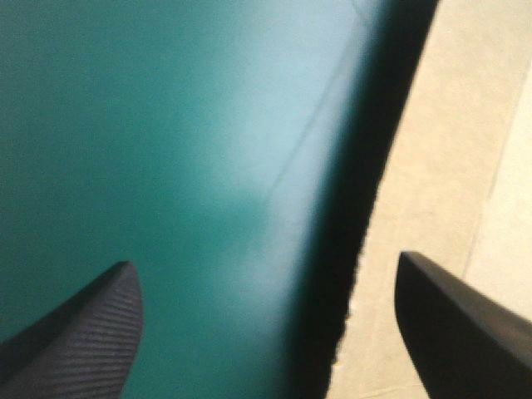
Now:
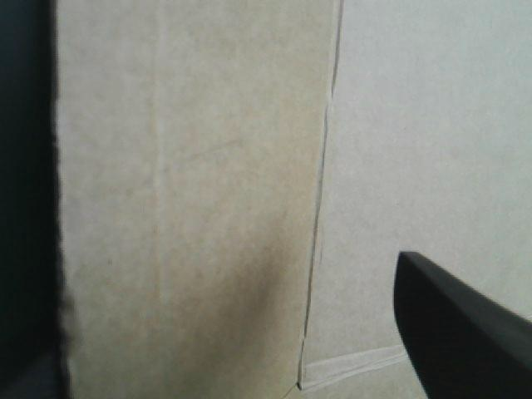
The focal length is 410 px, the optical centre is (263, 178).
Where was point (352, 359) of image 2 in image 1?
hidden
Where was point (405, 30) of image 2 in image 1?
out of view
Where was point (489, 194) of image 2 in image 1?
out of view
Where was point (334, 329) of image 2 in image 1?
hidden
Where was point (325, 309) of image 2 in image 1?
hidden
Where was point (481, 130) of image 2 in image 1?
out of view
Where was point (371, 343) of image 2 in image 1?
hidden
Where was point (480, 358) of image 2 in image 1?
on the gripper
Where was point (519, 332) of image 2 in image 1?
on the gripper
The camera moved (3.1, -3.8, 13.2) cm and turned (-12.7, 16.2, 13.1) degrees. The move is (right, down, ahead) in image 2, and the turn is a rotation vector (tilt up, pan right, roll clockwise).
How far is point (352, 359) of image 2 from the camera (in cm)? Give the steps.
Same point in image 1: hidden, so can't triangulate
Depth by eye ≈ 17.8 cm
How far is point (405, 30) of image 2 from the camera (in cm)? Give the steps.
Same point in image 1: out of view, so can't triangulate
Depth by eye ≈ 15.9 cm
